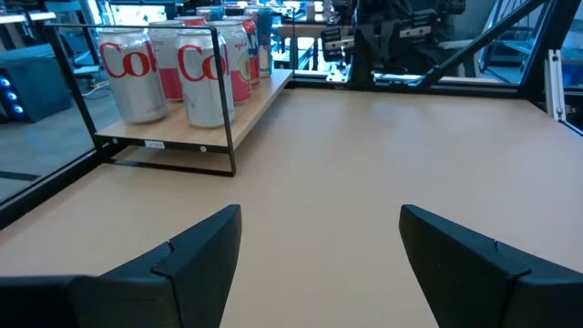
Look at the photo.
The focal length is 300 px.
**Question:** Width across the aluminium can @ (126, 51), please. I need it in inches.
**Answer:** 2.4

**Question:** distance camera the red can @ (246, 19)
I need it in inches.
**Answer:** 19.0

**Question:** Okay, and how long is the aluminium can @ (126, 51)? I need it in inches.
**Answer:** 4.8

